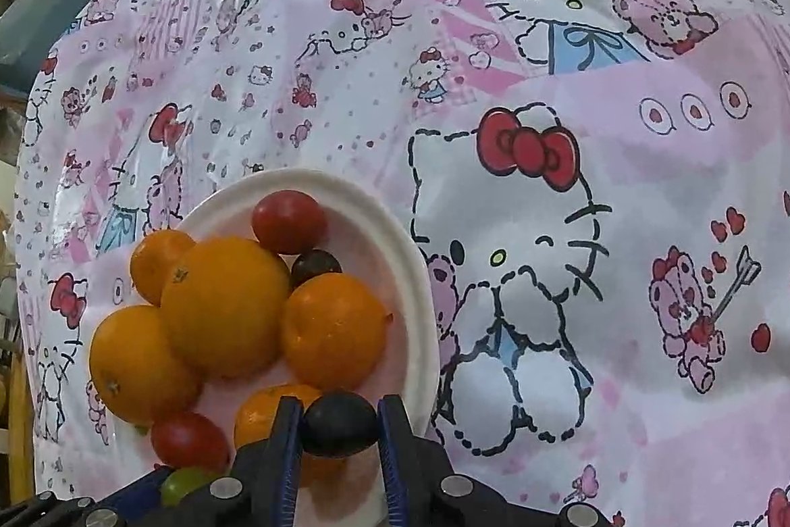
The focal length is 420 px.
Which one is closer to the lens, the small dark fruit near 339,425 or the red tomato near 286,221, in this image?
The small dark fruit.
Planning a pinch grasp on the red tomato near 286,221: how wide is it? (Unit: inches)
1.3 in.
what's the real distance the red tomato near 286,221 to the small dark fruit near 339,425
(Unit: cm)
9.8 cm.
